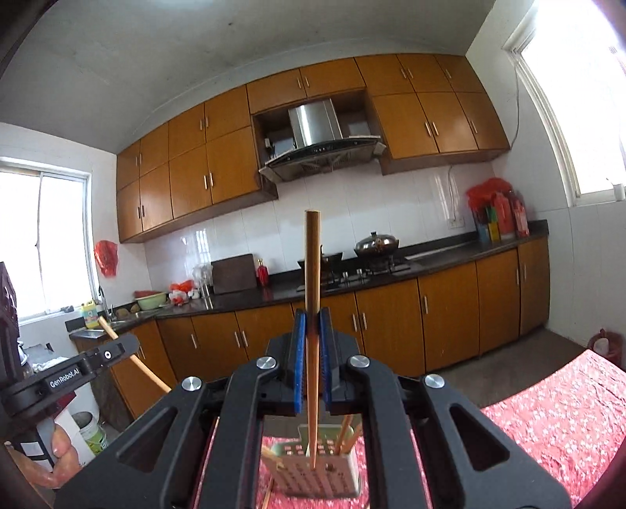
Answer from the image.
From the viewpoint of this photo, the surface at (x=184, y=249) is 2110 millimeters away.
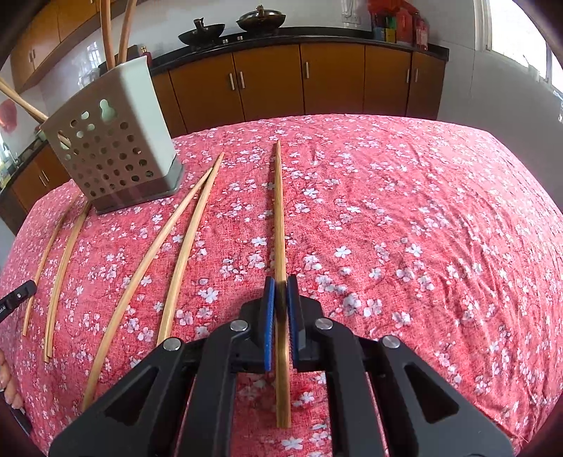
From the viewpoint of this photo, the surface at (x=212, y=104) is 1083 millimeters away.
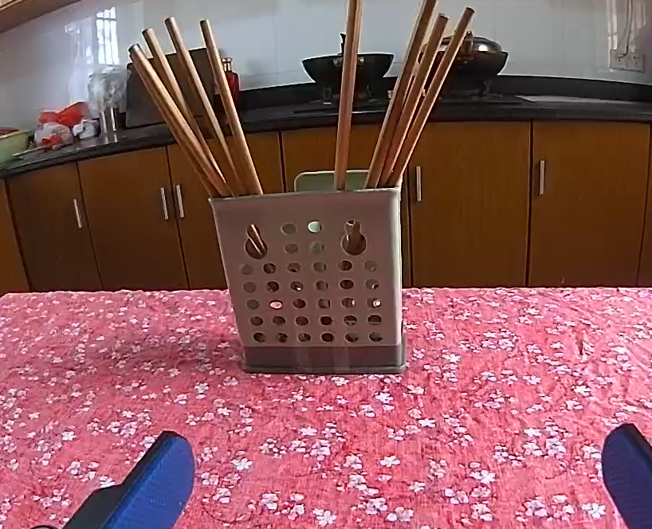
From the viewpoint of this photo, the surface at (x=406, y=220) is 1479 millimeters away.
